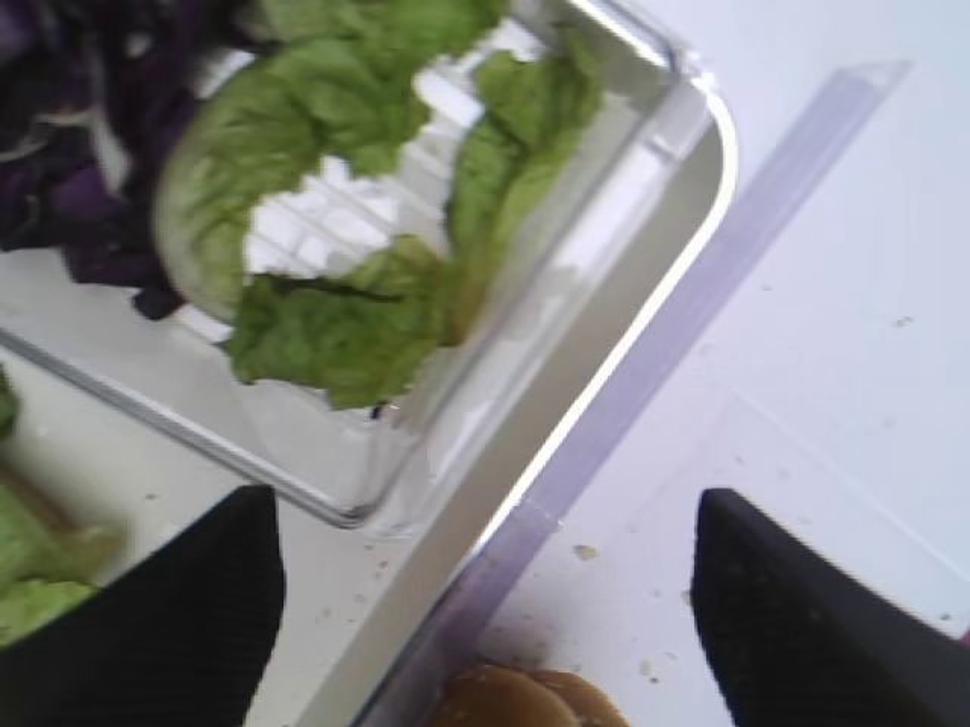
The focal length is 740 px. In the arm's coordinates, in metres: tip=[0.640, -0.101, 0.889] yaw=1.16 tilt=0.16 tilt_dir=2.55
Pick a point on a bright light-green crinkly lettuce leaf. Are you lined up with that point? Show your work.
Bright light-green crinkly lettuce leaf: pixel (32, 605)
Going straight down, the gripper lands at: (479, 423)
Offset right in the picture ≈ -0.116 m
Offset up in the picture ≈ -0.054 m
Picture right, in the arm's axes = (cos(yaw), sin(yaw)) = (cos(1.16), sin(1.16)) = (0.399, 0.917)
Picture up, in the arm's axes = (-sin(yaw), cos(yaw)) = (-0.917, 0.399)
Move = offset right × picture right + offset up × picture up = -0.116 × (0.399, 0.917) + (-0.054) × (-0.917, 0.399) = (0.003, -0.128) m
New position = tip + move = (0.640, -0.101) + (0.003, -0.128) = (0.643, -0.229) m
Distance to move = √(0.003² + (-0.128)²) = 0.128 m
Lined up (within 0.02 m)? 0.128 ≥ 0.02, so no
